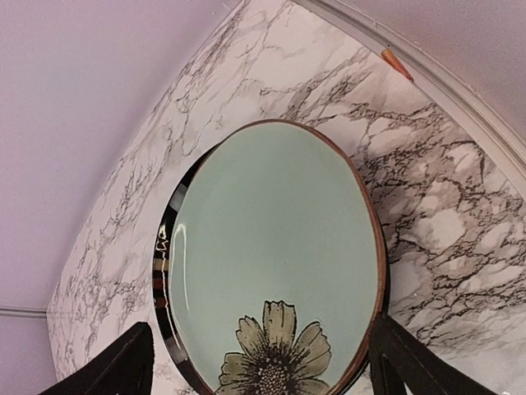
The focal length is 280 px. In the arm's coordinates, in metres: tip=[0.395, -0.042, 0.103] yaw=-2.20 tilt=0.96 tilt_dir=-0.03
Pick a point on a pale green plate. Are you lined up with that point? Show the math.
Pale green plate: at (276, 239)
Spot straight below the gripper: (340, 312)
Error right in the image ≈ -0.049 m
Error up in the image ≈ 0.050 m
Image right, in the arm's axes = (cos(yaw), sin(yaw)) = (cos(-2.20), sin(-2.20)) = (-0.589, -0.808)
Image up, in the arm's axes = (-sin(yaw), cos(yaw)) = (0.808, -0.589)
Move = error right * image right + error up * image up = -0.049 * (-0.589, -0.808) + 0.050 * (0.808, -0.589) = (0.069, 0.010) m
New position = tip + move = (0.395, -0.042) + (0.069, 0.010) = (0.464, -0.032) m
Distance to move = sqrt(0.069^2 + 0.010^2) = 0.070 m
Lined up (within 0.02 m)? 0.070 >= 0.02, so no
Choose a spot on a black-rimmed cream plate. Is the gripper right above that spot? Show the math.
Black-rimmed cream plate: at (162, 276)
Spot straight below the gripper: (340, 312)
Error right in the image ≈ -0.175 m
Error up in the image ≈ 0.022 m
Image right, in the arm's axes = (cos(yaw), sin(yaw)) = (cos(-2.20), sin(-2.20)) = (-0.589, -0.808)
Image up, in the arm's axes = (-sin(yaw), cos(yaw)) = (0.808, -0.589)
Move = error right * image right + error up * image up = -0.175 * (-0.589, -0.808) + 0.022 * (0.808, -0.589) = (0.121, 0.128) m
New position = tip + move = (0.395, -0.042) + (0.121, 0.128) = (0.516, 0.086) m
Distance to move = sqrt(0.121^2 + 0.128^2) = 0.176 m
Lined up (within 0.02 m)? 0.176 >= 0.02, so no
